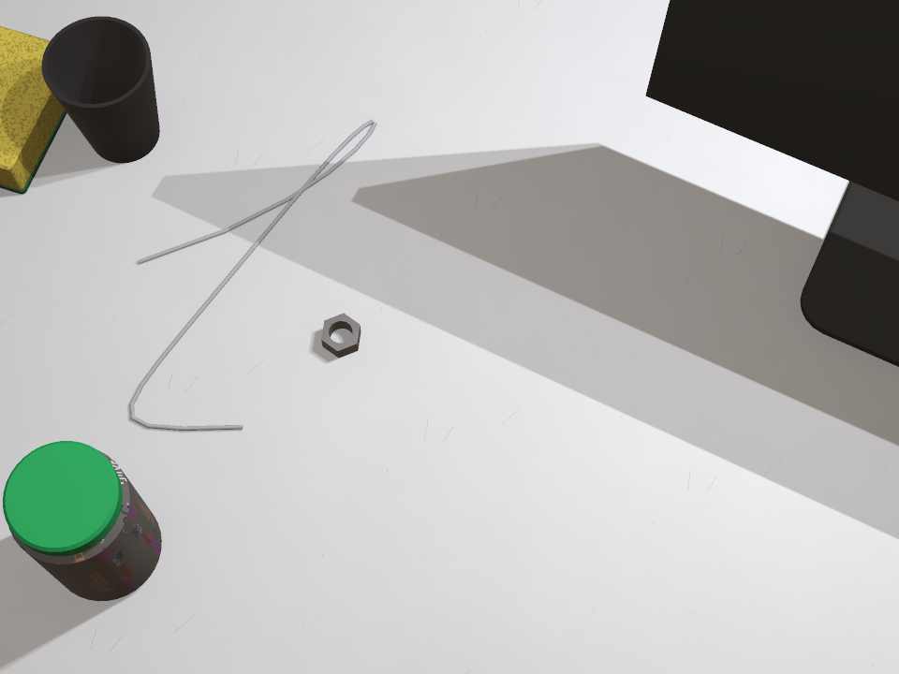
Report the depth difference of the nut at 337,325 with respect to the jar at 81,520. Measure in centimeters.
18.3
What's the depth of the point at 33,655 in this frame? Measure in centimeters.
90.3
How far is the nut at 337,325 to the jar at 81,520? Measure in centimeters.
25.4
